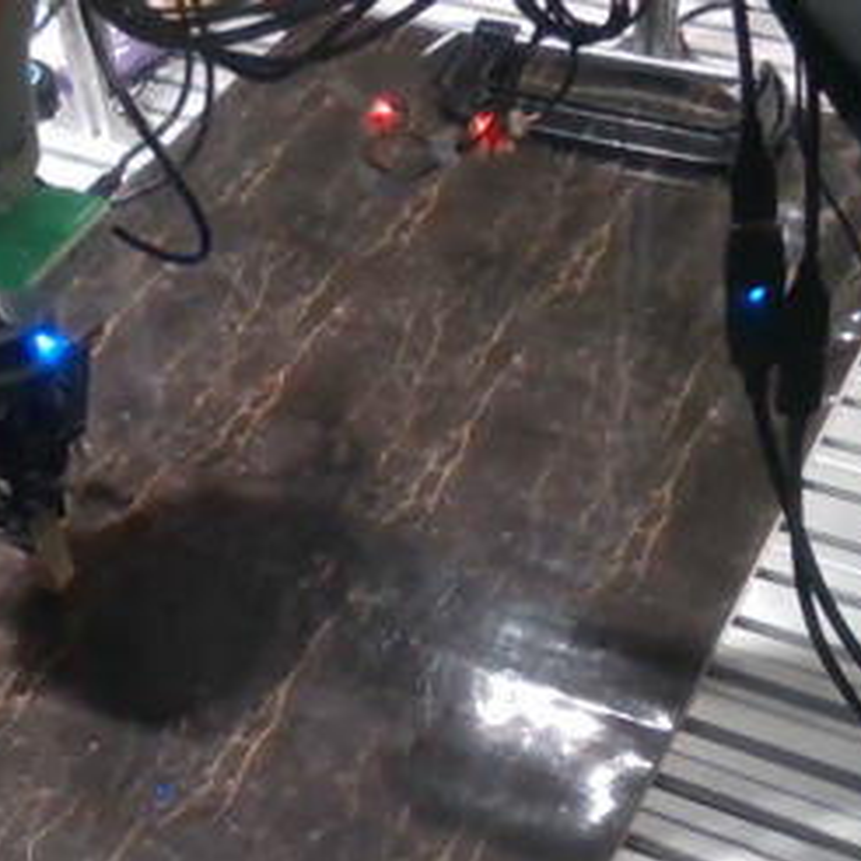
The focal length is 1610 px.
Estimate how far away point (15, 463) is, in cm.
91.5
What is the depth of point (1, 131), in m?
0.75
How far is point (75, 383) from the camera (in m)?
0.96
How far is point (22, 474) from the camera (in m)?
0.93
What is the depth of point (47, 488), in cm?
99.0
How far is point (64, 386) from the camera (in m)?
0.96
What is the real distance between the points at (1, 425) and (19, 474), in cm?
3.4
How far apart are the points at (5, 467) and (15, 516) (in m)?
0.04
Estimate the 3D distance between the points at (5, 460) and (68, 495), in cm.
7.5
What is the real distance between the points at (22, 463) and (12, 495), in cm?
2.3
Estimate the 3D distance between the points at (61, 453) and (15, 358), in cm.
11.6
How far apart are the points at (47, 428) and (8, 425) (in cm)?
3.9
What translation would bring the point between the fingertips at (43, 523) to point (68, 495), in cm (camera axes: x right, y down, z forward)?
1.6, -1.7, -0.5
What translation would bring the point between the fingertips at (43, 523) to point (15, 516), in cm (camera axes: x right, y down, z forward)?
-0.7, -0.1, -4.2
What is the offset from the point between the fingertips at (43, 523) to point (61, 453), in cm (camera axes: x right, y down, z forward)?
1.7, -4.0, -3.1
